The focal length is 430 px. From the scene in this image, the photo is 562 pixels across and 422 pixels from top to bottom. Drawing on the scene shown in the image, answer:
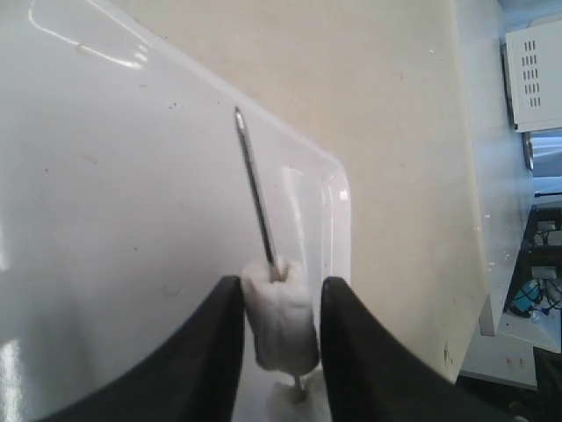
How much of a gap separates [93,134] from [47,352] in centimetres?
7.5

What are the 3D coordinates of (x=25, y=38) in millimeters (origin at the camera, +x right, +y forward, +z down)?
(-83, 144, -50)

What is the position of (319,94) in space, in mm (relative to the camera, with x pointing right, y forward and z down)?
(30, 322, -72)

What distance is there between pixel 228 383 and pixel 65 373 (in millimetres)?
77

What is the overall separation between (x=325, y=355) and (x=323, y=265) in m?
0.183

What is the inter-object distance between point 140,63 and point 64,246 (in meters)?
0.081

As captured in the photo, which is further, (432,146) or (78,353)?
(432,146)

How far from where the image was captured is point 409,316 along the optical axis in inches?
17.12

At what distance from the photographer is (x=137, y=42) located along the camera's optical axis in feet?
0.589

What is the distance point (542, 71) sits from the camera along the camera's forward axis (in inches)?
51.56

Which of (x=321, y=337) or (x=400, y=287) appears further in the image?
(x=400, y=287)

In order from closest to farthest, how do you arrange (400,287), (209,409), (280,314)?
(209,409), (280,314), (400,287)

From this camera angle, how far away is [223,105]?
0.222 metres

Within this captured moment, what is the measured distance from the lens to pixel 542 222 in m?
1.818

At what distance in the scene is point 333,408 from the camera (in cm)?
10.0

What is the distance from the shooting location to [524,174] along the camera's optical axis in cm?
175.5

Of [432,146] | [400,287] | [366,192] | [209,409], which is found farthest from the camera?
[432,146]

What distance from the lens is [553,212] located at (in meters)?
1.811

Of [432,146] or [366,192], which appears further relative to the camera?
[432,146]

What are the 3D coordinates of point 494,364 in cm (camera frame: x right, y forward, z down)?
(79.4, 161.1, 63.7)

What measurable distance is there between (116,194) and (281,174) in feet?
0.376

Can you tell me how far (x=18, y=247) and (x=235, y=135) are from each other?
0.119m

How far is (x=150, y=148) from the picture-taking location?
181 millimetres
